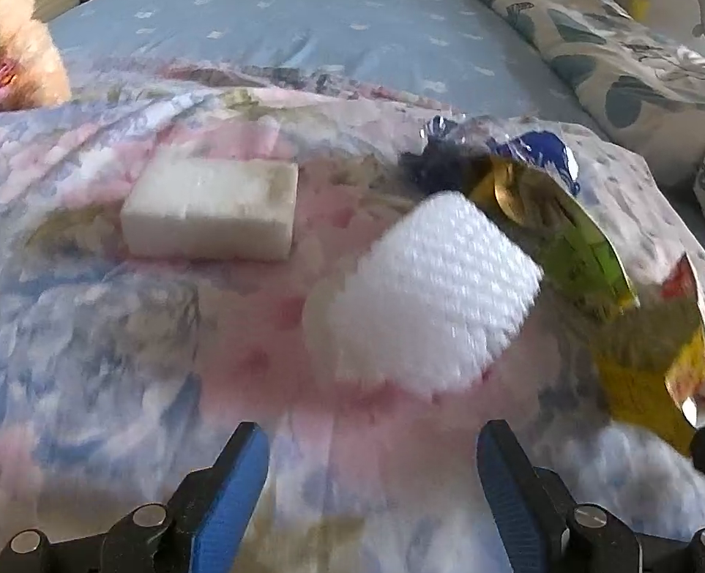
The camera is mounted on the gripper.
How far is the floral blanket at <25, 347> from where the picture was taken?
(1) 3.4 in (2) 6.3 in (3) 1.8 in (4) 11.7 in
(2)
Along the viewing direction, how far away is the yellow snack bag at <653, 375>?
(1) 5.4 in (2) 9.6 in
(1)
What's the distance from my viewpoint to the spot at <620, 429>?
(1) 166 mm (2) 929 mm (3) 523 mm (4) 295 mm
(1)
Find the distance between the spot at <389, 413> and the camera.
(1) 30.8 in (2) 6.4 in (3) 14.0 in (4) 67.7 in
(2)
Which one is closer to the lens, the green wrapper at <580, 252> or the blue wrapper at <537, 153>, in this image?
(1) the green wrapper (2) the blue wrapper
(1)
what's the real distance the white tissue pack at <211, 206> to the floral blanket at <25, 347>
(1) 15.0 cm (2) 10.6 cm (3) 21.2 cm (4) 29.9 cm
(2)
